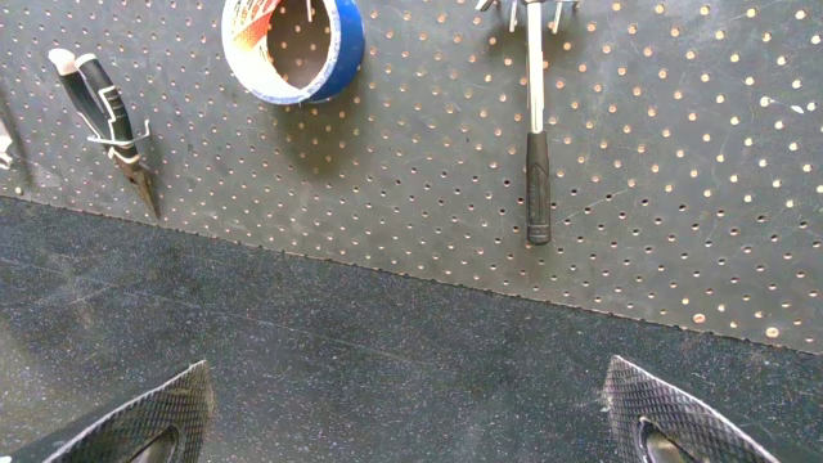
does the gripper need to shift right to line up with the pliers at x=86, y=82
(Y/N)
N
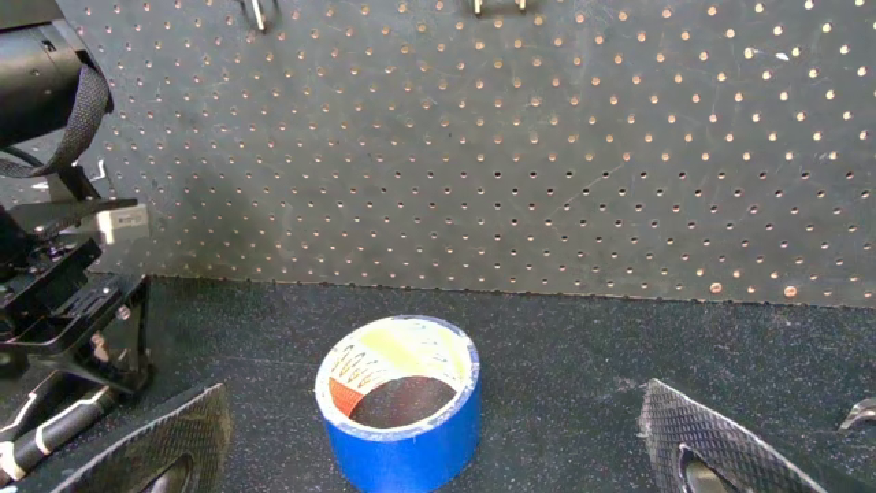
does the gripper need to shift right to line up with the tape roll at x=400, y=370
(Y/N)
N
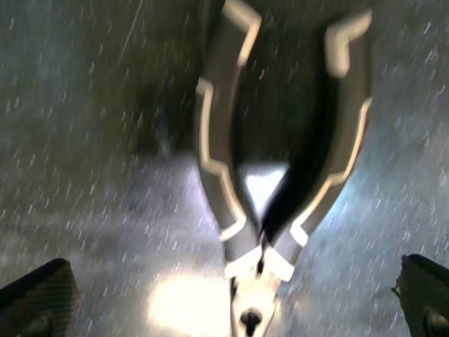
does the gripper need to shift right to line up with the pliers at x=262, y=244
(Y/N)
Y
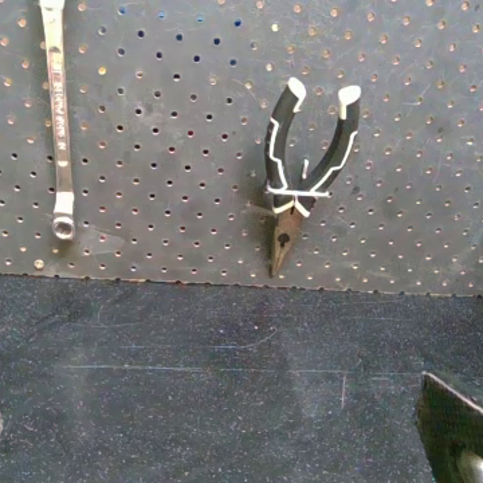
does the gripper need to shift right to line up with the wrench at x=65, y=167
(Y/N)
N
